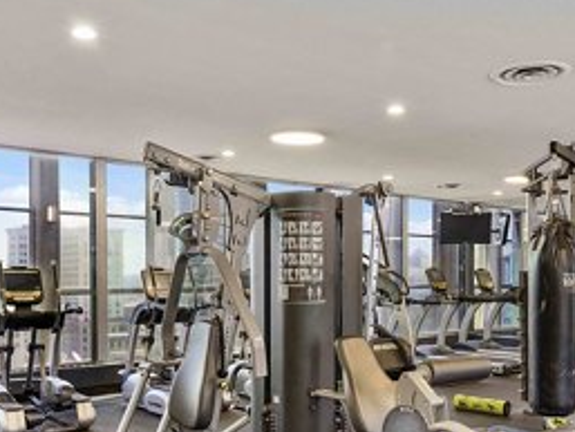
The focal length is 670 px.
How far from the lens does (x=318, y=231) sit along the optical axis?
3.46m

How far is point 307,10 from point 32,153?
4836 millimetres

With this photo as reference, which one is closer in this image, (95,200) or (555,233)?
(555,233)

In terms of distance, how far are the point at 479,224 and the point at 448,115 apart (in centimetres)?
458

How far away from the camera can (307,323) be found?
133 inches

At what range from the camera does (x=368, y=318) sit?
11.9 feet

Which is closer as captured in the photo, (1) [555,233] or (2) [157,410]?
(1) [555,233]

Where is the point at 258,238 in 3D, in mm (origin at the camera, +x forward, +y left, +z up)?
(3711, 150, -133)

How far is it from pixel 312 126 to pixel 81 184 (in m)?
3.13

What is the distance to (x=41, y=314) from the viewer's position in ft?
19.3

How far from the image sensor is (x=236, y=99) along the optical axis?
504cm

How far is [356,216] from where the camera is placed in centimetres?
360

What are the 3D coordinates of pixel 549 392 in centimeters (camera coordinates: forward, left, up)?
(407, -170, -114)

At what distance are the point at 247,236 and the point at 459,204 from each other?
28.1 feet

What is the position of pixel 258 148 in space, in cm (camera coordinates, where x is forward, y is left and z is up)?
(688, 27, 64)

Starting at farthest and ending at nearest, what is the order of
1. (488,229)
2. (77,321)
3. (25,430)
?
1. (488,229)
2. (77,321)
3. (25,430)

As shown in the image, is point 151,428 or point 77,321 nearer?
point 151,428

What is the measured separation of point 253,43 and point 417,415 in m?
2.30

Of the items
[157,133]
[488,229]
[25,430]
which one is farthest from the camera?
[488,229]

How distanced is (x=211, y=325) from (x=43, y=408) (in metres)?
2.90

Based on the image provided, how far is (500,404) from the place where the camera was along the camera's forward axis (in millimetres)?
5667

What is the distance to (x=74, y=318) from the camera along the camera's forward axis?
759 cm

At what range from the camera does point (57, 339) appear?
20.0ft
